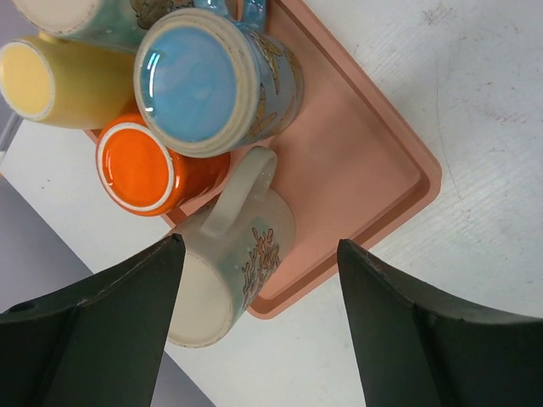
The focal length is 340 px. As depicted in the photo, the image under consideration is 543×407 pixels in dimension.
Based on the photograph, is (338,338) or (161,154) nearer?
(161,154)

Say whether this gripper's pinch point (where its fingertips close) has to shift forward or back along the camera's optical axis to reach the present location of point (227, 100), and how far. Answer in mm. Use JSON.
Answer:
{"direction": "forward", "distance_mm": 37}

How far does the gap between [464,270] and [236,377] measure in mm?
304

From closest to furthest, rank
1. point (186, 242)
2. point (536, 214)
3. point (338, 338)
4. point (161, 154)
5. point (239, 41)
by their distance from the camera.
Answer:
point (239, 41)
point (186, 242)
point (161, 154)
point (536, 214)
point (338, 338)

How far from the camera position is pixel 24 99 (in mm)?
244

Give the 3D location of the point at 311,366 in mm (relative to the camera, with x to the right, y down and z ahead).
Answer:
(49, 186, 388)

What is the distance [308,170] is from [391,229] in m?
0.089

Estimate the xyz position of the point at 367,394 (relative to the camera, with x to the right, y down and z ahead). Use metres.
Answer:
(0.031, 0.058, 0.103)

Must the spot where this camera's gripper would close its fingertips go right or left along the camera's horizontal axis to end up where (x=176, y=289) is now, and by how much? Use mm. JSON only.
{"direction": "left", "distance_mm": 35}

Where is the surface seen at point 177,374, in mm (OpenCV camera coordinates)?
(-130, 237, 469)

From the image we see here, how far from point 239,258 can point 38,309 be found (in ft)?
0.498

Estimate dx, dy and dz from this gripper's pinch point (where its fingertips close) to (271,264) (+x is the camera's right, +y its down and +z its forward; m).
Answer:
(0.007, 0.029, 0.117)

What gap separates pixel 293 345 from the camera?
38.6 centimetres

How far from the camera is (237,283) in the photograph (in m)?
0.210

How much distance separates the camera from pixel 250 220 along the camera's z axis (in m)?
0.255

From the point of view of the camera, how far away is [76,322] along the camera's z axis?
0.071 m

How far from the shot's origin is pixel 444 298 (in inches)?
3.20

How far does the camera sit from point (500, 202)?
275 millimetres

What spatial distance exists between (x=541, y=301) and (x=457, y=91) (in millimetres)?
197

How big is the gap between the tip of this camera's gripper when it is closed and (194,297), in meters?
0.081

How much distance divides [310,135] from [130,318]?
0.763 ft

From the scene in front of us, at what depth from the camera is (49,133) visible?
0.403 meters

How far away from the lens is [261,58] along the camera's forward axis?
192 mm

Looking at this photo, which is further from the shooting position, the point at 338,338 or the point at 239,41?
the point at 338,338

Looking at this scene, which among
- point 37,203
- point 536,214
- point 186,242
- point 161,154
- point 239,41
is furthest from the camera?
point 37,203

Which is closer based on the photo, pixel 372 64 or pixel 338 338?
pixel 372 64

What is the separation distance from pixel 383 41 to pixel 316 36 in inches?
2.26
